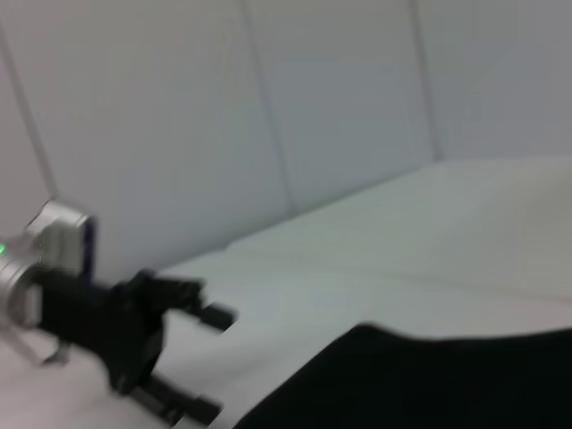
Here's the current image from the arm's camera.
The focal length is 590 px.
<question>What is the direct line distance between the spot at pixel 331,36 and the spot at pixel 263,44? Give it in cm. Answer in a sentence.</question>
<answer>The straight-line distance between the spot at pixel 331,36 and the spot at pixel 263,44 is 15.3 centimetres.</answer>
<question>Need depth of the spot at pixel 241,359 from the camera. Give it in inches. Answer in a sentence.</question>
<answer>From where the picture was taken, the spot at pixel 241,359 is about 20.7 inches away.</answer>
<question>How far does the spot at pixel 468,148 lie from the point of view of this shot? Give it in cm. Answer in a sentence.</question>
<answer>In camera coordinates, the spot at pixel 468,148 has a depth of 123.6 centimetres.</answer>
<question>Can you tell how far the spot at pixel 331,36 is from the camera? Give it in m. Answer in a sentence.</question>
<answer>The spot at pixel 331,36 appears at a camera distance of 1.109 metres.</answer>
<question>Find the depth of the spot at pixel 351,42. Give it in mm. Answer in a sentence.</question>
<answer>Measured from the camera, the spot at pixel 351,42 is 1136 millimetres away.</answer>
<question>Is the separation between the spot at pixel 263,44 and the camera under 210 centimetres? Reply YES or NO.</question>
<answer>YES</answer>
